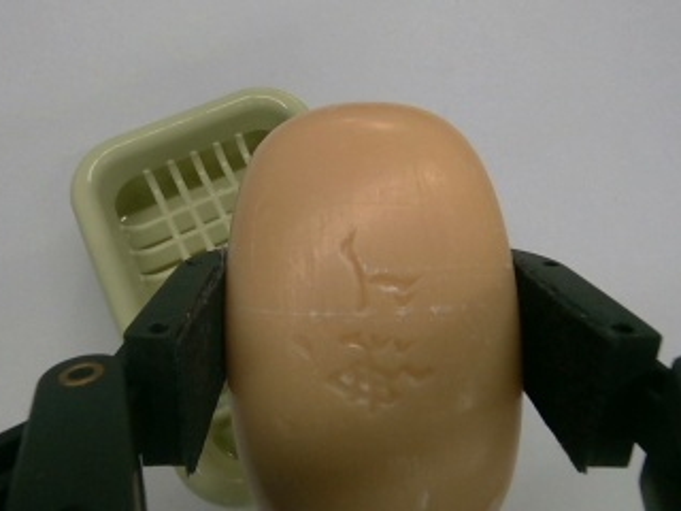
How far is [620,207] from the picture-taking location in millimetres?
202

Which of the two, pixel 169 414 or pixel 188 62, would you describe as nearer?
pixel 169 414

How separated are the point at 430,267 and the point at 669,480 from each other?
4.3cm

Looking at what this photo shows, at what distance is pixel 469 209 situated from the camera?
0.08 meters

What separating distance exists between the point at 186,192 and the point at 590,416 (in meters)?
0.14

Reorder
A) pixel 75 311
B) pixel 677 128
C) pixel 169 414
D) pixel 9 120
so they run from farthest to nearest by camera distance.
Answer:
pixel 677 128
pixel 9 120
pixel 75 311
pixel 169 414

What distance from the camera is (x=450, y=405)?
76mm

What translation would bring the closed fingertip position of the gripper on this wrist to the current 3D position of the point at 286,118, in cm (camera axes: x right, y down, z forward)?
(-2.3, -5.7, 5.0)

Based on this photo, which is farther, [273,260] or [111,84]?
[111,84]

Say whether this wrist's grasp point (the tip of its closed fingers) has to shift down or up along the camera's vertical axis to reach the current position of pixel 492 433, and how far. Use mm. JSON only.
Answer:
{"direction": "down", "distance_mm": 22}

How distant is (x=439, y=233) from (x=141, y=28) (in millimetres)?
191

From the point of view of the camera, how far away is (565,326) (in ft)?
0.25

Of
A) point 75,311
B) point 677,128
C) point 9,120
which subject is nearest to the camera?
point 75,311

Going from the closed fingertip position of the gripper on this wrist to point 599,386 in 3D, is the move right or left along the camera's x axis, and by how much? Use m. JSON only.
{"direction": "right", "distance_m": 0.034}

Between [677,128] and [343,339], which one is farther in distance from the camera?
[677,128]

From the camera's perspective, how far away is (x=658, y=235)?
0.20m

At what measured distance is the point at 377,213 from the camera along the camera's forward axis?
0.255 feet

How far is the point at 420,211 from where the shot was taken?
79 millimetres

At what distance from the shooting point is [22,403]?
0.487 ft

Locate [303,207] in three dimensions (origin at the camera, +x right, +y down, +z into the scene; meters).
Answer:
(-0.006, -0.008, 0.079)

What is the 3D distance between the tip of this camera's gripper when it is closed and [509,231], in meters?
0.10

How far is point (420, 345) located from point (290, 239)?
0.091ft

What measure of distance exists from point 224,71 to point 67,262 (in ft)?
0.34

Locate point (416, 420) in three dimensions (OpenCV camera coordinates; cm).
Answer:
(1.2, 2.6, 7.5)

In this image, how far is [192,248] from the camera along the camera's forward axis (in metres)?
0.16

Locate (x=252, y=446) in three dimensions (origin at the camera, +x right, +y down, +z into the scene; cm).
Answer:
(-1.5, 3.3, 7.9)

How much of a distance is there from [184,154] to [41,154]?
6.6 cm
